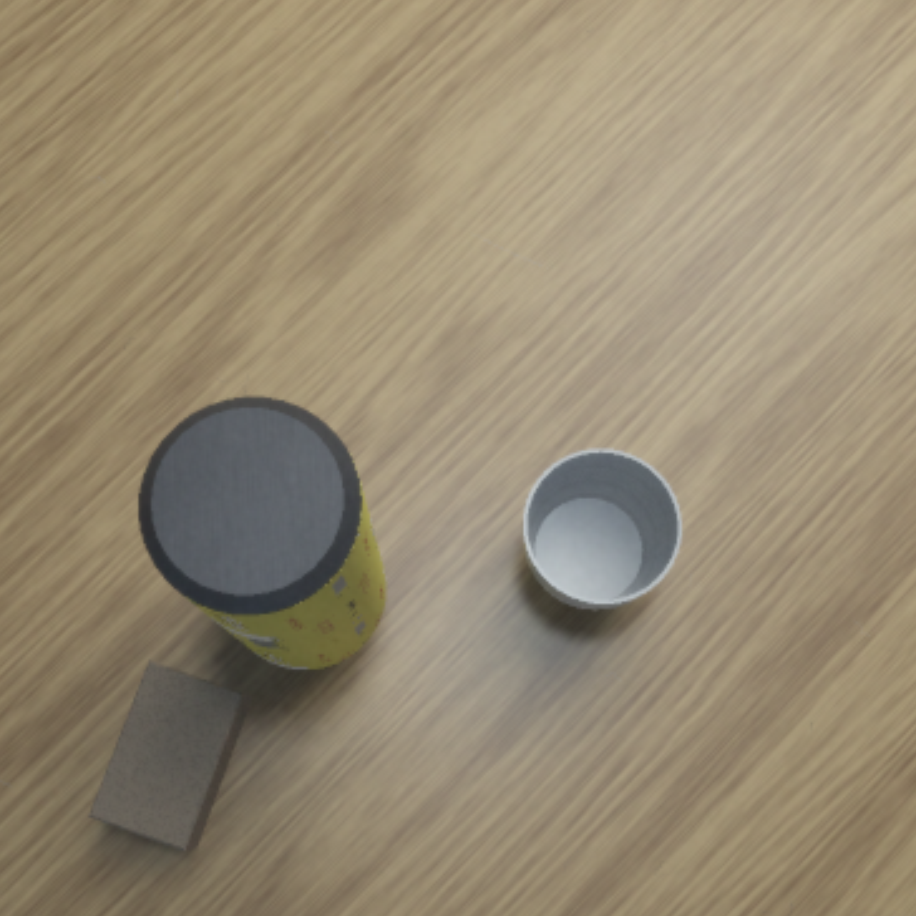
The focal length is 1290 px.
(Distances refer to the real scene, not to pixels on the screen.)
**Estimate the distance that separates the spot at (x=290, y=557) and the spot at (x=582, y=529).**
0.157 m

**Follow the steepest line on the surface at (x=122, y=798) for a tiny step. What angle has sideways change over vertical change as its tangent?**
90 degrees

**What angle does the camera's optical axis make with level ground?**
75 degrees

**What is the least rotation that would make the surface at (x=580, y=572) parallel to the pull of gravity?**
90 degrees

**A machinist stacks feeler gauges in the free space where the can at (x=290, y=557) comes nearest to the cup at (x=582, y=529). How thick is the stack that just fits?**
0.044 m

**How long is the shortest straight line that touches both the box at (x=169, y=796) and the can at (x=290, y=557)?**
0.013 m

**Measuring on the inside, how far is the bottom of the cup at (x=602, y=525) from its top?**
0.039 m

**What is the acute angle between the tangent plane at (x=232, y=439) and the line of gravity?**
90 degrees

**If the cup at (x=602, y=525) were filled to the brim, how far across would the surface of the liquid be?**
0.046 m

